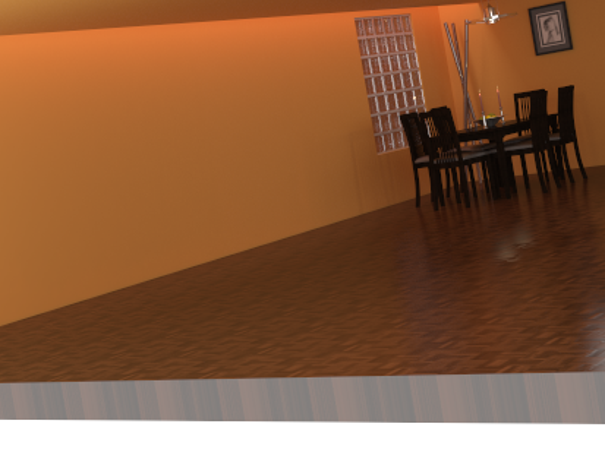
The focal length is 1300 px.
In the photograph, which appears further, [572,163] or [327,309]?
[572,163]

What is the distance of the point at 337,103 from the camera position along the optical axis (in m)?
11.3

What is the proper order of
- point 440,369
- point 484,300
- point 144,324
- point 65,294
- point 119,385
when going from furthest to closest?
point 65,294 > point 144,324 > point 484,300 > point 119,385 > point 440,369

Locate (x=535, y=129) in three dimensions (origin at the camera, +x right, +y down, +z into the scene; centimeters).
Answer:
(184, -78, 1066)

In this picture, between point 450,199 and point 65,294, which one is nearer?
point 65,294

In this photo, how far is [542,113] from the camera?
10.8 meters

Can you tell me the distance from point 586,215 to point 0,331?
12.4ft

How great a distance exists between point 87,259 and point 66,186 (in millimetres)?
506

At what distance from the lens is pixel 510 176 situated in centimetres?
1110

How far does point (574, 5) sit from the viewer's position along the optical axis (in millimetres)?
12358

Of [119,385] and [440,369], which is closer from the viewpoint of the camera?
[440,369]

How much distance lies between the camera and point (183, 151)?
9.45 m

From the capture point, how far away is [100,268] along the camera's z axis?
857 centimetres

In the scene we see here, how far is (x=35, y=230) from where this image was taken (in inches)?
319

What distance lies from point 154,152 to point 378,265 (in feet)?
7.11

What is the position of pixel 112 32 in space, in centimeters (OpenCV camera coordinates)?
(-131, -134, 889)

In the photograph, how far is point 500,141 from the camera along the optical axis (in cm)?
1058

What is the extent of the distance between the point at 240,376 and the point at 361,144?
6.68 meters

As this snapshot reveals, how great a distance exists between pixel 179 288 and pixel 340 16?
163 inches

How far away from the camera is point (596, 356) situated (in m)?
4.49

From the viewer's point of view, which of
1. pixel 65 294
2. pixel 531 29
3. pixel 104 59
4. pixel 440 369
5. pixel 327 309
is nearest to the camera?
pixel 440 369

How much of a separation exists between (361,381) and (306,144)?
20.4ft

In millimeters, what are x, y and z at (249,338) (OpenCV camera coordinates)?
(-240, 509, 5907)
